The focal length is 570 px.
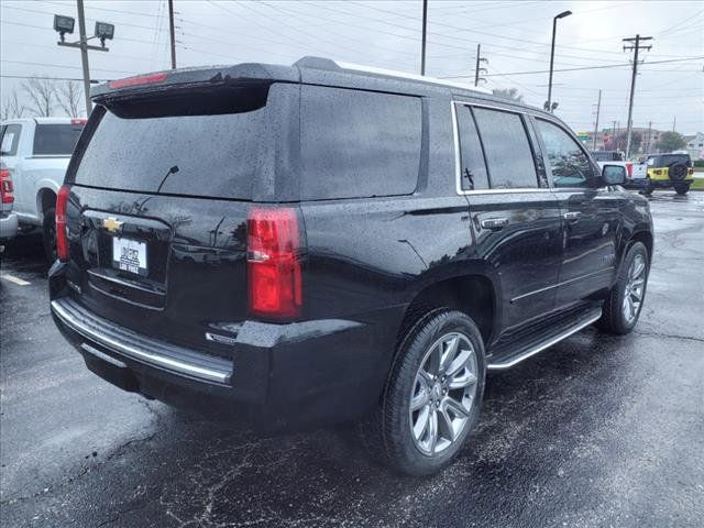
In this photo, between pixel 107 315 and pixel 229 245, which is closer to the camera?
pixel 229 245

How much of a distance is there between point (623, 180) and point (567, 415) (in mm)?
1947

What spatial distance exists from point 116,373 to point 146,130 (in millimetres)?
1135

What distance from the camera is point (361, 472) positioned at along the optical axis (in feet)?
9.38

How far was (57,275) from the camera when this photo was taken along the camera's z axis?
3229 mm

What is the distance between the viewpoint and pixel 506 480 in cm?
279

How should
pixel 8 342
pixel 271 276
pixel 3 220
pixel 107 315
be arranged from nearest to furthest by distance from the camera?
1. pixel 271 276
2. pixel 107 315
3. pixel 8 342
4. pixel 3 220

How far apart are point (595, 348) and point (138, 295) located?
3.73m

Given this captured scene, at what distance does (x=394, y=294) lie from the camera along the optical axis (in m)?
2.43

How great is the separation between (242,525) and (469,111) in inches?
93.6

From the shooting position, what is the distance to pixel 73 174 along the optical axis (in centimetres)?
318

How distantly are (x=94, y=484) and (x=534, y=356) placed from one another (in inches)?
127

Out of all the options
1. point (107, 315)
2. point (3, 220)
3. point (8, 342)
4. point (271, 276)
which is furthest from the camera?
point (3, 220)

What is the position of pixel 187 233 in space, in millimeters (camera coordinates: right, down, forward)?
(-659, -121, 2268)

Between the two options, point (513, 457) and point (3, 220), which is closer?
point (513, 457)

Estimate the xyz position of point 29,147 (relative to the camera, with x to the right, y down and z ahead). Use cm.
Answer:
(-474, -170, 830)

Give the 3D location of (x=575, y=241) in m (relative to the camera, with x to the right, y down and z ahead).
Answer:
(1.54, -0.15, 3.88)

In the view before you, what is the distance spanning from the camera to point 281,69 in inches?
86.1

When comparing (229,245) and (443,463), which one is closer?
(229,245)

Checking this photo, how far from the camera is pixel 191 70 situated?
7.73ft

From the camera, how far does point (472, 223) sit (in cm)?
290

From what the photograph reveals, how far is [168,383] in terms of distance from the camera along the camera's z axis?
92.0 inches

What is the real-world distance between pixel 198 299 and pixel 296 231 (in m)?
0.53
